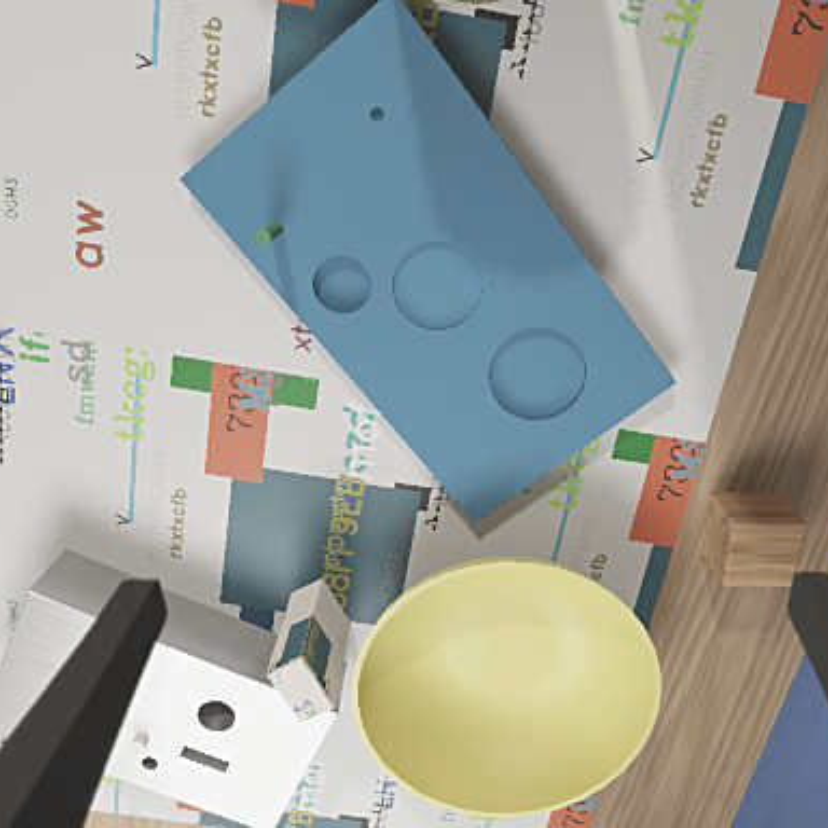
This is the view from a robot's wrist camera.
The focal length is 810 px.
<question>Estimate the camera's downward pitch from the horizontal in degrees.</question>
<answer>70</answer>
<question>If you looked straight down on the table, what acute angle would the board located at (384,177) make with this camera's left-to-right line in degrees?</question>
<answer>51</answer>
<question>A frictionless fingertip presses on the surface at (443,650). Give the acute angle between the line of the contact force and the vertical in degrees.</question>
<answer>3</answer>
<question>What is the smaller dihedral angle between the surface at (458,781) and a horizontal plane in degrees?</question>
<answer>64</answer>
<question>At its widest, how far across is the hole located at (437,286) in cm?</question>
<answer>4</answer>
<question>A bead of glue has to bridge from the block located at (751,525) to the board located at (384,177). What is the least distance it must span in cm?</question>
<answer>6</answer>
